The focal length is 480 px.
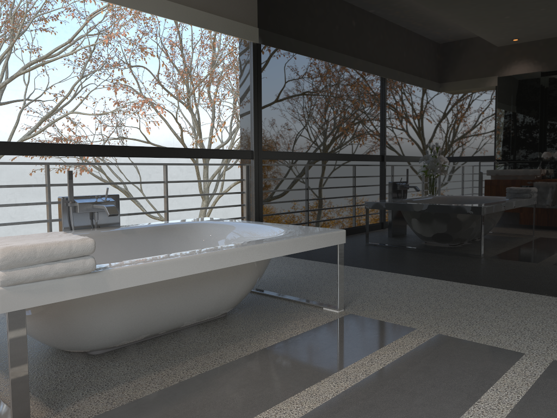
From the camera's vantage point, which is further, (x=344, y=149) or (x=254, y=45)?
(x=254, y=45)

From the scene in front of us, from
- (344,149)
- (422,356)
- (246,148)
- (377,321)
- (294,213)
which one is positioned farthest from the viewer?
(246,148)

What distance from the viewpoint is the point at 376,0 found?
4037mm

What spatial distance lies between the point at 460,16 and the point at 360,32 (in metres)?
0.87

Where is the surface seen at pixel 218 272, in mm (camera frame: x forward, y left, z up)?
(2509, 310, -358)

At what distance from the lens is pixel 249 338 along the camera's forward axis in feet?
8.22

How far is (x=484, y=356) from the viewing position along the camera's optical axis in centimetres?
224

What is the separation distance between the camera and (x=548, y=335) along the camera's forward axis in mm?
2515

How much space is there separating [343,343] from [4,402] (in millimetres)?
1490

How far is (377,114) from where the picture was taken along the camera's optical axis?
161 inches

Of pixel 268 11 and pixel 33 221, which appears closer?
pixel 268 11

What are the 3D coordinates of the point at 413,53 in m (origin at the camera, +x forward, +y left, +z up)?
(3.85, -1.08, 1.20)

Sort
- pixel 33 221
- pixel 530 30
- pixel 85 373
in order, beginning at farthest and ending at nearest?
pixel 33 221
pixel 530 30
pixel 85 373

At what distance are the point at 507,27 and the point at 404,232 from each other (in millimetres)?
1686

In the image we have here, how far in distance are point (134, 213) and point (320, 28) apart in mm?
3957

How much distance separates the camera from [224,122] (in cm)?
1588

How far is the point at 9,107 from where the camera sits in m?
4.66

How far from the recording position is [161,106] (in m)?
14.7

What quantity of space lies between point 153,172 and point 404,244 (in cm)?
316

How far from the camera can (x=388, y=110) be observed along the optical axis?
402cm

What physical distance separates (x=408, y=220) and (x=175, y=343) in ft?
7.43

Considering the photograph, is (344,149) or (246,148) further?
(246,148)

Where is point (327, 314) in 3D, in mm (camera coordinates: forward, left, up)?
(2908, -297, -667)
